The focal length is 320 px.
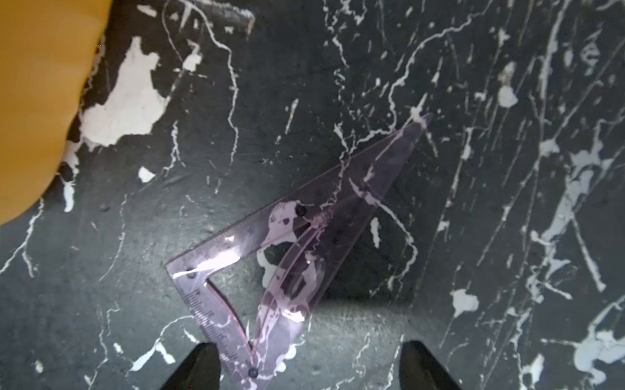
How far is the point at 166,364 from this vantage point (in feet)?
0.46

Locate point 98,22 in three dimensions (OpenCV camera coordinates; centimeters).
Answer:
(-7.8, -5.8, 11.1)

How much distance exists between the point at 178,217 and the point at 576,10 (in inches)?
6.51

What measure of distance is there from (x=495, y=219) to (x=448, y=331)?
47mm

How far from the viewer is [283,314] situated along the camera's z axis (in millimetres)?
134

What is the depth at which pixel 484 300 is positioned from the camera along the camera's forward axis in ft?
0.42

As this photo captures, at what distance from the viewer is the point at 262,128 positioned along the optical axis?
0.397ft

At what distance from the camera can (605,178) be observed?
0.12 m

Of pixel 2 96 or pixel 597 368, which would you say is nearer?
pixel 2 96

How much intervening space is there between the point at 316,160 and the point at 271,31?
4.8cm

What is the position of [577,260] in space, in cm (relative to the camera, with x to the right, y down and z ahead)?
(10.4, 2.4, 12.5)

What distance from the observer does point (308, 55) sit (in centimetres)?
11.6

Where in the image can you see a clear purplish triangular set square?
(287,253)

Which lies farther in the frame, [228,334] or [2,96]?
[228,334]

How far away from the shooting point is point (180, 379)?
0.255 feet

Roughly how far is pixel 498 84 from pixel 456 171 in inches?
1.31

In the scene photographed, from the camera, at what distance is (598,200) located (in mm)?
121
